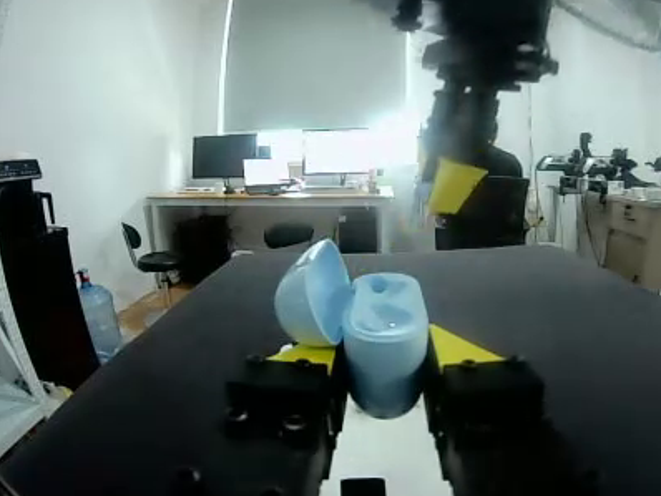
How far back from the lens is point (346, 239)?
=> The depth of point (346, 239) is 224.8 centimeters.
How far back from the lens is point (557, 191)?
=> The depth of point (557, 191) is 214.9 centimeters.
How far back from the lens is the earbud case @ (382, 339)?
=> The depth of the earbud case @ (382, 339) is 10.3 centimeters.
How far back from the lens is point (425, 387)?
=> The depth of point (425, 387) is 11.4 centimeters.
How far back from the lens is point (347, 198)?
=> The depth of point (347, 198) is 200.7 centimeters.
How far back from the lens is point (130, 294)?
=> The depth of point (130, 294) is 209.2 centimeters.
